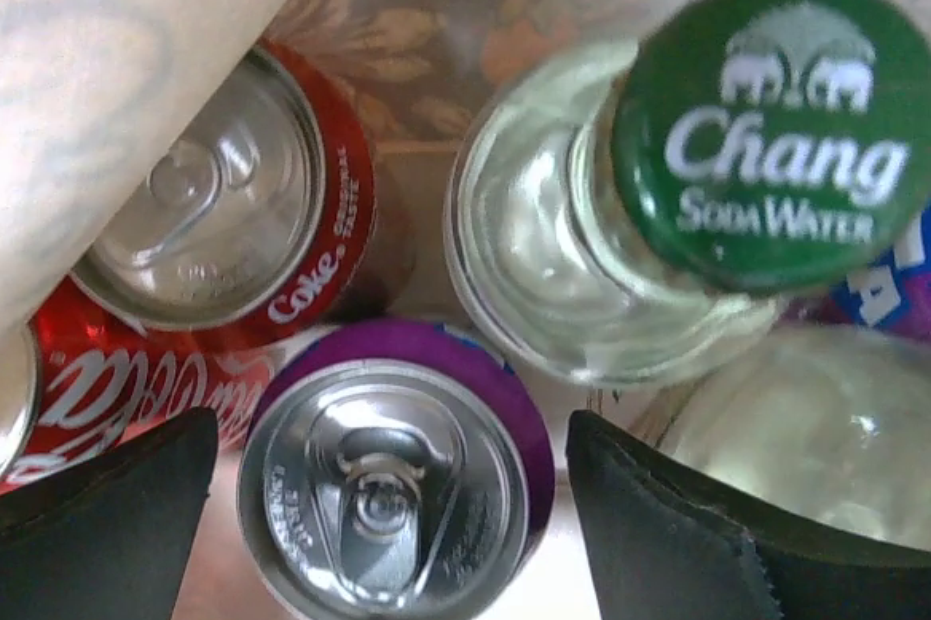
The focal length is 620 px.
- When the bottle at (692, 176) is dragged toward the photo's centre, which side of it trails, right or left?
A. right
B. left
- A.
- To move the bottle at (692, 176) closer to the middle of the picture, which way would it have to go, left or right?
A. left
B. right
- A.
